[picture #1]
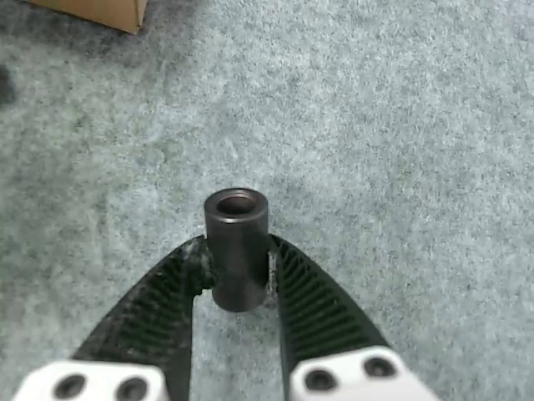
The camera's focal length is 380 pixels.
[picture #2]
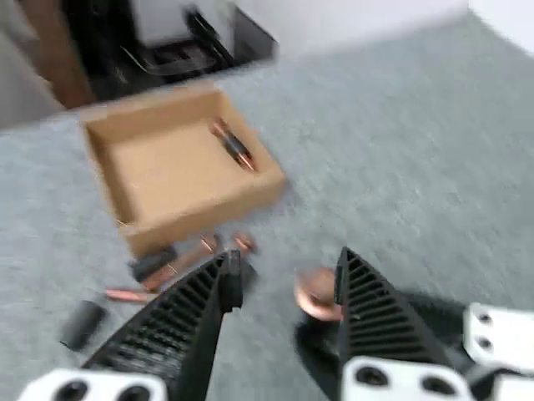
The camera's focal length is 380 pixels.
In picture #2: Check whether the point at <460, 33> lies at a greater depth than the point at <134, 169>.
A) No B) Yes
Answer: B
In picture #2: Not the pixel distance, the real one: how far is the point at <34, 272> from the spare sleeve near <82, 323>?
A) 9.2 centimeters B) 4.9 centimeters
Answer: A
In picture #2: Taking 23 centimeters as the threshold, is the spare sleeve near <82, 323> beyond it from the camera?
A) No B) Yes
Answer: B
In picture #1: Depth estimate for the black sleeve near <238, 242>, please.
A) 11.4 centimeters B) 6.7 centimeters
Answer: A
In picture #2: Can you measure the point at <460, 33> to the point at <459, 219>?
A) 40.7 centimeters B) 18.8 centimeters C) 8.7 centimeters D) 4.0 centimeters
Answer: A
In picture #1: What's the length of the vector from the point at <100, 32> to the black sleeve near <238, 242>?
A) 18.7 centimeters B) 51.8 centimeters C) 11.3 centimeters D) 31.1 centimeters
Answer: C
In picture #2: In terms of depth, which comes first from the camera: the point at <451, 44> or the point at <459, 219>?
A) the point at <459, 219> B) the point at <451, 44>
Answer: A
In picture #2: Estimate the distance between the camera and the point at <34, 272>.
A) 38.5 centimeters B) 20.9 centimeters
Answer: A
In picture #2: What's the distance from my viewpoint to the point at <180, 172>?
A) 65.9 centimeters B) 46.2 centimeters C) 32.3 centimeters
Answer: B
